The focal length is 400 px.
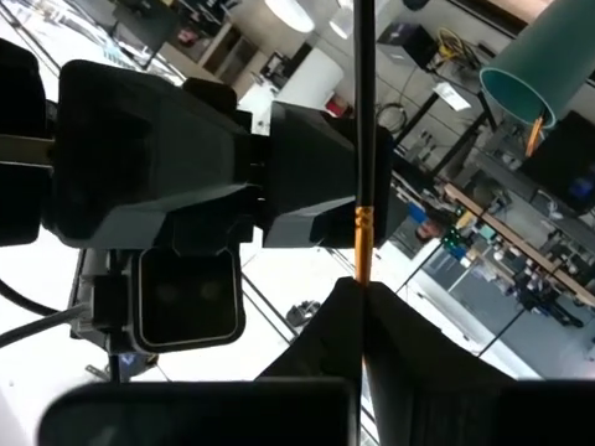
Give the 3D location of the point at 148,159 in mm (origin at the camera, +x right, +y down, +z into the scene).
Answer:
(-42, -18, 118)

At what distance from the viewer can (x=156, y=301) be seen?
0.176 meters

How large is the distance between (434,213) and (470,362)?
3.285 metres

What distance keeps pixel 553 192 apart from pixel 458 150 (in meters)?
0.938

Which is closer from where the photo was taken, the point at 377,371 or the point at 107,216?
the point at 377,371

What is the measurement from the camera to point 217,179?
93 mm

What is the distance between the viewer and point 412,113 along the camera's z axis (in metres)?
3.507

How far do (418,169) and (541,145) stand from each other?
102.6cm

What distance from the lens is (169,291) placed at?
0.179 m

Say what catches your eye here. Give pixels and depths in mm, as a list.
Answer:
- thin dark-handled brush [360,148]: 102 mm
- orange ferrule [360,253]: 102 mm

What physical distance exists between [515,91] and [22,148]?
17.03 inches

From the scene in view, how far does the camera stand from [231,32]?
509.5 cm

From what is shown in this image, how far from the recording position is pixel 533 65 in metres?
0.338

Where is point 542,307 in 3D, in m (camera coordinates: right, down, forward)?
(1.930, 0.669, 3.017)

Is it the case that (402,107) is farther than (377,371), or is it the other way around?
(402,107)

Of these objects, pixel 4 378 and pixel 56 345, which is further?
pixel 56 345

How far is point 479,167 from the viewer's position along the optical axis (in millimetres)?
2928

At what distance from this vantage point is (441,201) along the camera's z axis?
313.8cm
